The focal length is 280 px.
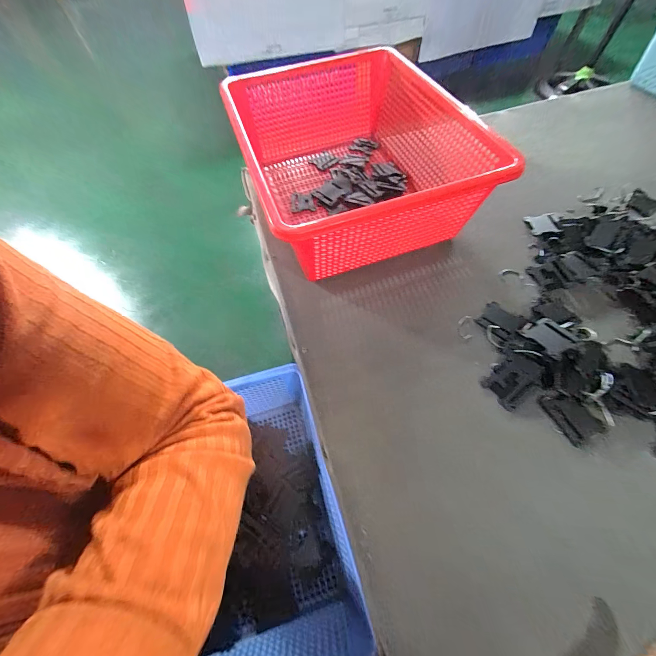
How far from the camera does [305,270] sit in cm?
37.8

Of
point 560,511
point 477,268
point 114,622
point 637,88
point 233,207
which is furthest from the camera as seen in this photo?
point 233,207

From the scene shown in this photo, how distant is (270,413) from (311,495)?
133 mm

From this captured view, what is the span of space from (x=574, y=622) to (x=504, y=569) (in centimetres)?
5.7

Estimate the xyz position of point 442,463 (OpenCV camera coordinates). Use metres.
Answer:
(0.121, 0.144, 0.293)

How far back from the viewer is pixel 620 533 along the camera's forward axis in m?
0.253

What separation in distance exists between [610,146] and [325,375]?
73.2 centimetres

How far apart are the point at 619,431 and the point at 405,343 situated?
9.26 inches

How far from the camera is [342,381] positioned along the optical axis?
33.0 centimetres

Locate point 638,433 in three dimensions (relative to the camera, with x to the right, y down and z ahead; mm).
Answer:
(328, 111, 293)

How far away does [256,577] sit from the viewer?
34.9cm

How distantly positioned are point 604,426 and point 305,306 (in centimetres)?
36.6

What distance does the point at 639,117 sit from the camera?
607 mm

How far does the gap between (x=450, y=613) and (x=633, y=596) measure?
15.4cm

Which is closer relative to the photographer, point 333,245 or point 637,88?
point 333,245

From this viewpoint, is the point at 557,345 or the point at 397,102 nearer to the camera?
the point at 557,345

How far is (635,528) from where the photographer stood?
0.837 ft

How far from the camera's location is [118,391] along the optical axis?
0.486 feet

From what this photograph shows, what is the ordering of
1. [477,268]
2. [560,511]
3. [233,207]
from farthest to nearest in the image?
[233,207]
[477,268]
[560,511]

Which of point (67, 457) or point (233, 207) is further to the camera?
point (233, 207)

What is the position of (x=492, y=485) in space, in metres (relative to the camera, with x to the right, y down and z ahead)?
(0.166, 0.160, 0.280)

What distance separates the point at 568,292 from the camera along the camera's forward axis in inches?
14.82

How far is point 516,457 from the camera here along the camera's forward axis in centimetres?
29.0
